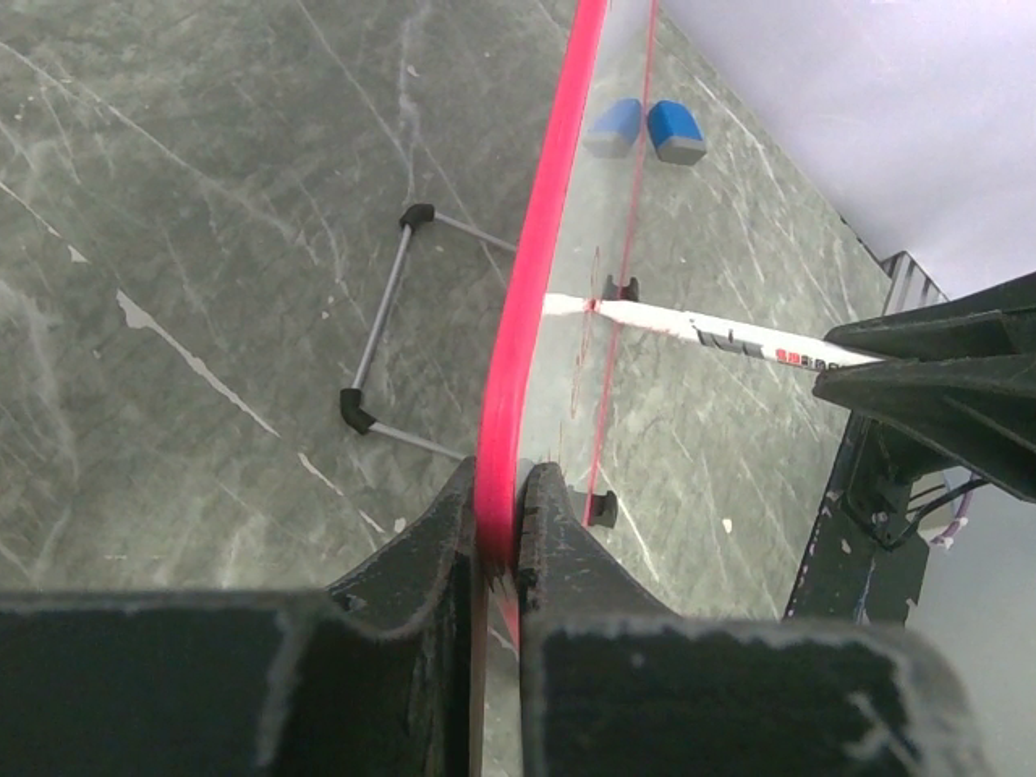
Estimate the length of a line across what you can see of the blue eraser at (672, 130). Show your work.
True size ~ 5.8 cm
Endpoints: (659, 103), (689, 164)
Apparent size = sqrt((689 - 659)**2 + (164 - 103)**2) = 68 px
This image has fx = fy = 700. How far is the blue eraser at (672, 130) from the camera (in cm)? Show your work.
Distance from the camera = focal length * true size / apparent size = 700 * 5.8 / 68 = 59.7 cm
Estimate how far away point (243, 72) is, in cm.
40.2
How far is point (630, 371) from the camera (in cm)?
49.6
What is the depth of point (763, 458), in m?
0.541
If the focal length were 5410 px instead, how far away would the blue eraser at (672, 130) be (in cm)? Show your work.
Distance from the camera = focal length * true size / apparent size = 5410 * 5.8 / 68 = 461.4 cm
